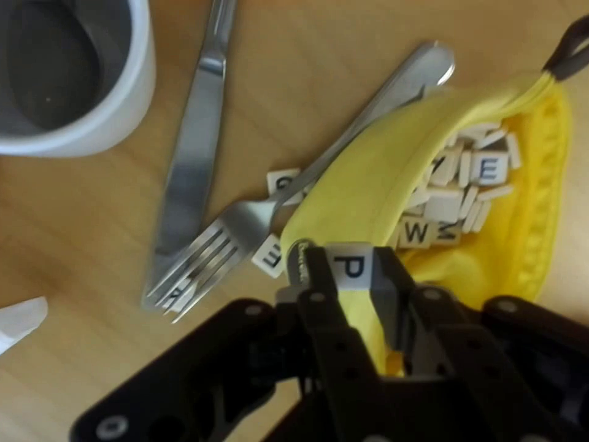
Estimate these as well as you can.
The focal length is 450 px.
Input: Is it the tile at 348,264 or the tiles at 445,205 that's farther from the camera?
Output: Of the tile at 348,264 and the tiles at 445,205, the camera is farther from the tiles.
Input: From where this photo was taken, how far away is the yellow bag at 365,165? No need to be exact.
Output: The image puts the yellow bag at 365,165 at a depth of 23 cm.
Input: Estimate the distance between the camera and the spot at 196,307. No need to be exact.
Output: The spot at 196,307 is at a depth of 24 cm.
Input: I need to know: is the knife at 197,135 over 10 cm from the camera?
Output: yes
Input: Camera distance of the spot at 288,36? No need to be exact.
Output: Seen from the camera, the spot at 288,36 lies at a depth of 24 cm.
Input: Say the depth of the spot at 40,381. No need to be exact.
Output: As far as I can tell, the spot at 40,381 is 23 cm from the camera.
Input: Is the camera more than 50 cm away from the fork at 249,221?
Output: no
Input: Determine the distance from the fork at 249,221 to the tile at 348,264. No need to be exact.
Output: The estimated distance from the tile at 348,264 to the fork at 249,221 is 9 cm.
